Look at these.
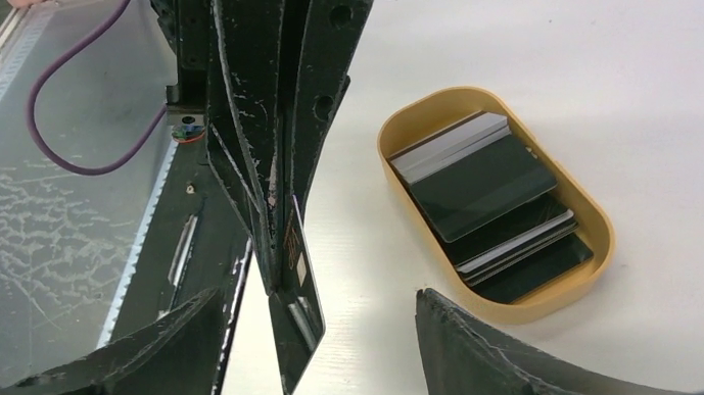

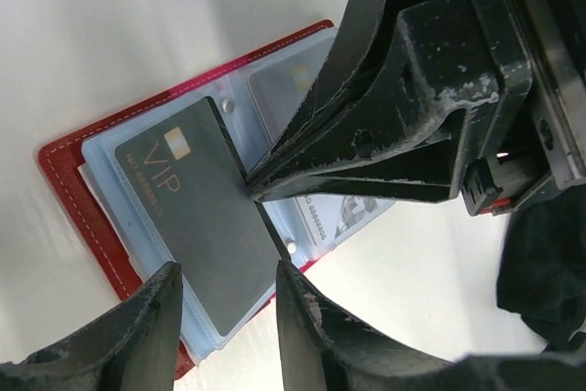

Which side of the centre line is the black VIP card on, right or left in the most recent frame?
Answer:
left
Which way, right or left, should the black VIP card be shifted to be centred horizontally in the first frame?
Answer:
left
